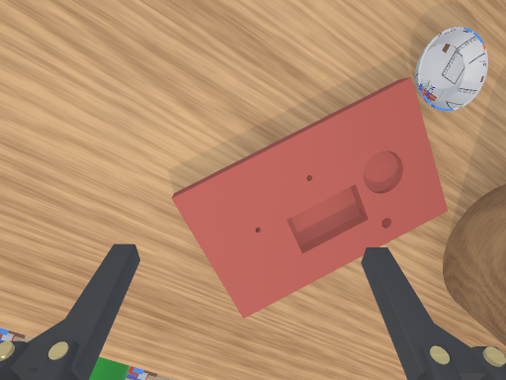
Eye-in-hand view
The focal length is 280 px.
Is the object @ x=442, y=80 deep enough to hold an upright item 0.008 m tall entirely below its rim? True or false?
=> True
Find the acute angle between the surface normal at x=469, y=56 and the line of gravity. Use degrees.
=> 56°
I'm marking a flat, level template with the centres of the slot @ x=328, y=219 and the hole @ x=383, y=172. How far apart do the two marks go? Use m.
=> 0.062 m
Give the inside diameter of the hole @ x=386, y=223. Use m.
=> 0.010 m
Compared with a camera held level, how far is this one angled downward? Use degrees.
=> 73°
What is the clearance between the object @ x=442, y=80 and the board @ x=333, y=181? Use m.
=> 0.004 m
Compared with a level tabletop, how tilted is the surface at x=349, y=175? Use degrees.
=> 0°
